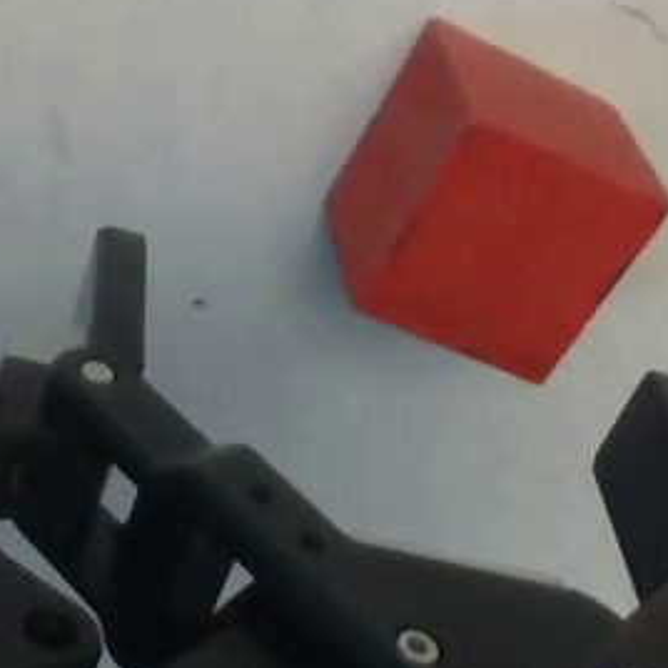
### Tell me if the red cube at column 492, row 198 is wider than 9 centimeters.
no

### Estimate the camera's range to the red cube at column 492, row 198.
Its depth is about 30.3 centimeters.

